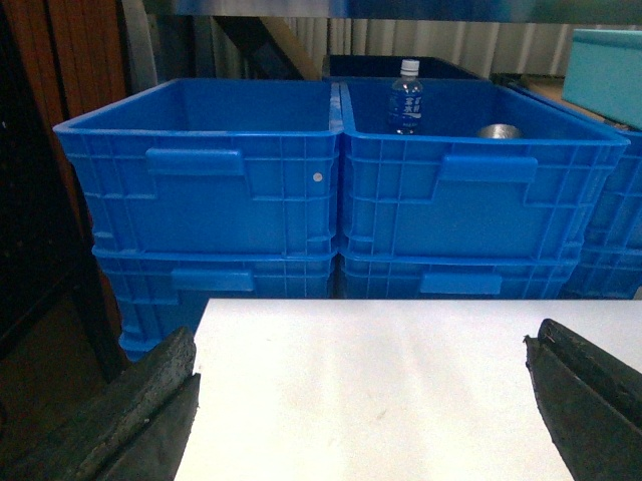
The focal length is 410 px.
The point at (134, 90): how much farther than the point at (235, 217)? (Unit: metres) Answer in JSON.

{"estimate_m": 0.274}

Estimate the camera's range to the point at (93, 180). (Unit: metres) Answer in JSON.

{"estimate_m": 0.461}

I want the depth gap: how far behind the point at (106, 92) is the point at (230, 62)? (Unit: metres) Answer in JSON.

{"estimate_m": 0.505}

In this picture, how far from the camera is the point at (487, 428)? (Unit: metres) Answer in JSON.

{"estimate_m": 0.367}

Tell me how far into the scene the point at (444, 382) sits, measured from the camera. (Unit: metres) Answer in JSON.

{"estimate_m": 0.413}

What's the 3D distance the point at (444, 382) to the point at (106, 92)? (Unit: metres) Answer in JSON.

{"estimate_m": 0.803}

